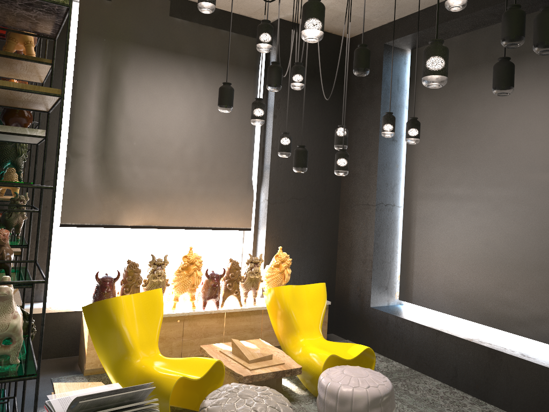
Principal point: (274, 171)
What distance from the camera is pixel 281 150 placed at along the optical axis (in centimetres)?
434

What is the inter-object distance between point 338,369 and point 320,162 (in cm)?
288

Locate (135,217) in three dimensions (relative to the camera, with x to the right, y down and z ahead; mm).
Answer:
(-1504, 496, 5128)

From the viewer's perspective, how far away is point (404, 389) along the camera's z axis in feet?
14.6

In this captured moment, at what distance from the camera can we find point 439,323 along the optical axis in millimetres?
5059

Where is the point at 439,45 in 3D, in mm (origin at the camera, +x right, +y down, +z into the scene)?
(804, -615, 2311)

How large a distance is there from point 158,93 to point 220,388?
10.5ft

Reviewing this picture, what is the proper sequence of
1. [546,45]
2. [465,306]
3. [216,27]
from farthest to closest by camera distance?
[546,45] > [216,27] > [465,306]

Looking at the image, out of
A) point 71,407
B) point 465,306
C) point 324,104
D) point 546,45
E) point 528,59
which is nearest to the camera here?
point 71,407

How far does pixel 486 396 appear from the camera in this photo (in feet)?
14.1

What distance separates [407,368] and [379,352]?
47cm

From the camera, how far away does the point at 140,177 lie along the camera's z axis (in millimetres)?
5156

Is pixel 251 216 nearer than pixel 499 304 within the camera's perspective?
No

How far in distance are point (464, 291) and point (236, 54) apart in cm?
375

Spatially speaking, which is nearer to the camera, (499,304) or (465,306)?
(499,304)

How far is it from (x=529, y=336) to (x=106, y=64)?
4970mm

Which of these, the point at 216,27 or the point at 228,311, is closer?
the point at 228,311

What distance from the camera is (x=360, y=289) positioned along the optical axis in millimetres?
5835

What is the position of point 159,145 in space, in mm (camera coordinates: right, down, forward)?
(-1281, -295, 5284)

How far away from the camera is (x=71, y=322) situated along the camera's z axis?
4.80 m

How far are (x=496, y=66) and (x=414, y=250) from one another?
126 inches

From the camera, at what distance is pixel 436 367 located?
4774 mm

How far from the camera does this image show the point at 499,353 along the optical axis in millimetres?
4210
